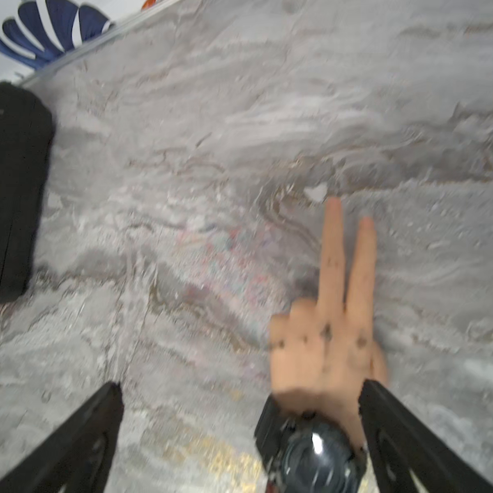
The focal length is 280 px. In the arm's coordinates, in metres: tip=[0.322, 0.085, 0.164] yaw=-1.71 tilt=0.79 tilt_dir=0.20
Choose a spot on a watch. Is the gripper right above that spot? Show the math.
Watch: pixel (313, 452)
Spot straight below the gripper: (293, 362)
Gap right in the picture ≈ 0.012 m
Gap up in the picture ≈ -0.044 m
Picture right, in the arm's axes = (cos(yaw), sin(yaw)) = (cos(-1.71), sin(-1.71)) = (-0.139, -0.990)
Picture up, in the arm's axes = (-sin(yaw), cos(yaw)) = (0.990, -0.139)
Move = gap right · picture right + gap up · picture up = 0.012 · (-0.139, -0.990) + (-0.044) · (0.990, -0.139) = (-0.045, -0.006) m
Goal = tip + move = (0.322, 0.085) + (-0.045, -0.006) = (0.277, 0.079) m
Length of the move = √((-0.045)² + (-0.006)²) = 0.045 m
Lined up (within 0.02 m)? 0.045 ≥ 0.02, so no
